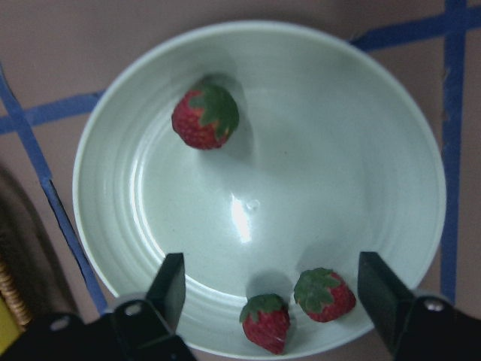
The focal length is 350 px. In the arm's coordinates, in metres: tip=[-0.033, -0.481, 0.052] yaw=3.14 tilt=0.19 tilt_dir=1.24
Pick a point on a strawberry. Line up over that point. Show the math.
Strawberry: pixel (264, 316)
Going straight down, the gripper lands at: (272, 210)
Offset right in the image ≈ -0.005 m
Offset up in the image ≈ -0.062 m
Image right, in the arm's axes = (cos(yaw), sin(yaw)) = (cos(3.14), sin(3.14)) = (-1.000, 0.002)
Image up, in the arm's axes = (-sin(yaw), cos(yaw)) = (-0.002, -1.000)
Move = offset right · image right + offset up · image up = -0.005 · (-1.000, 0.002) + (-0.062) · (-0.002, -1.000) = (0.005, 0.062) m
Target = tip + move = (-0.033, -0.481) + (0.005, 0.062) = (-0.028, -0.419) m
Length of the move = √(0.005² + 0.062²) = 0.062 m
Already lined up (within 0.02 m)? 0.062 ≥ 0.02, so no
